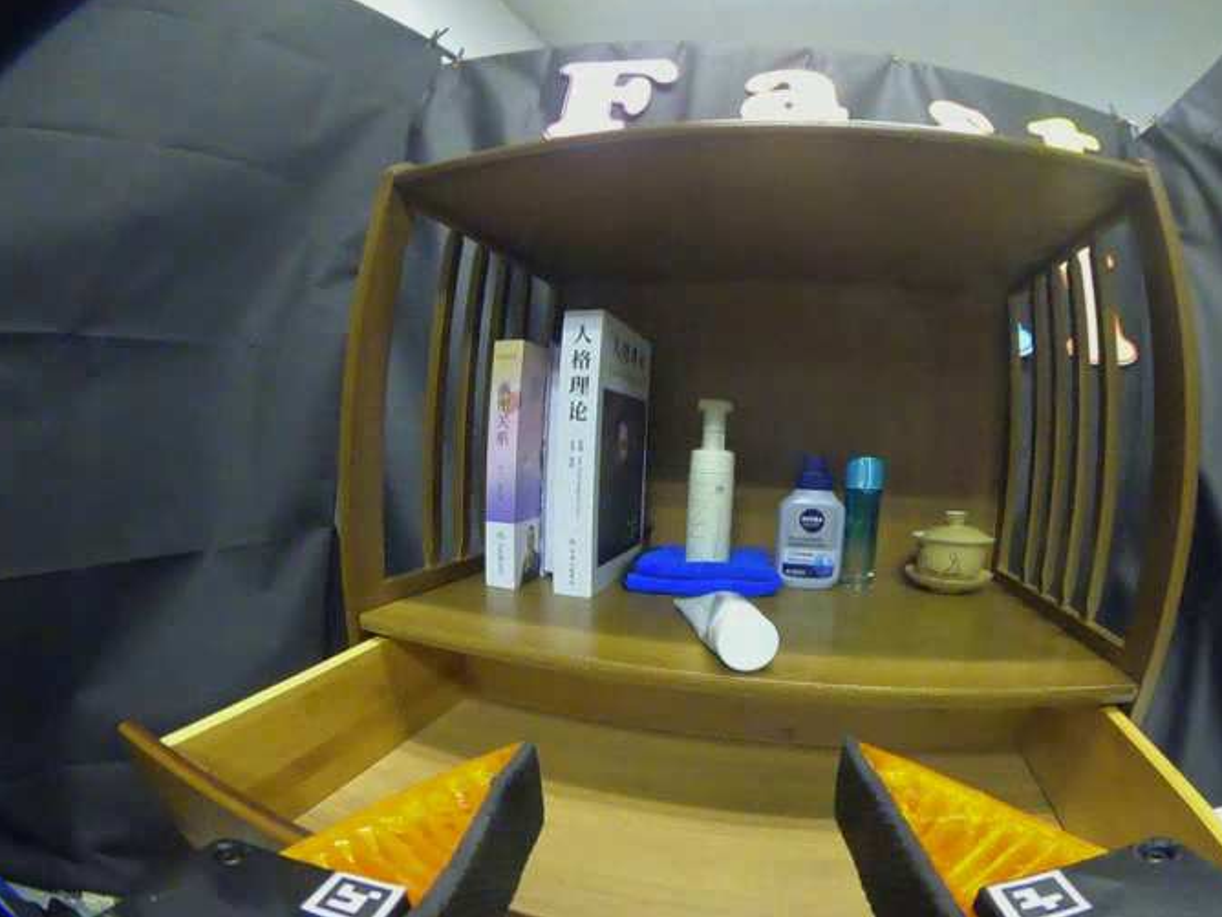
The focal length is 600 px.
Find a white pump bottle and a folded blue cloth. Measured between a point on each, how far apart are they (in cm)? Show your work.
White pump bottle: at (710, 480), depth ≈ 56.6 cm
Folded blue cloth: at (705, 571), depth ≈ 51.7 cm
Offset in the image plane ≈ 9.5 cm
Depth offset = 56.6 − 51.7 = 4.9 cm
Total distance = √(offset in the image plane² + depth offset²) = √(9.5² + 4.9²) = 10.7 cm
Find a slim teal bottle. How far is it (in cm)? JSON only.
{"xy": [862, 517], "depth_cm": 55.4}
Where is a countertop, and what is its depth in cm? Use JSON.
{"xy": [906, 650], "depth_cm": 37.5}
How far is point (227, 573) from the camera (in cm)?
69.5
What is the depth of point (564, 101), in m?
1.139
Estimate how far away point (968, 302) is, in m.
0.604
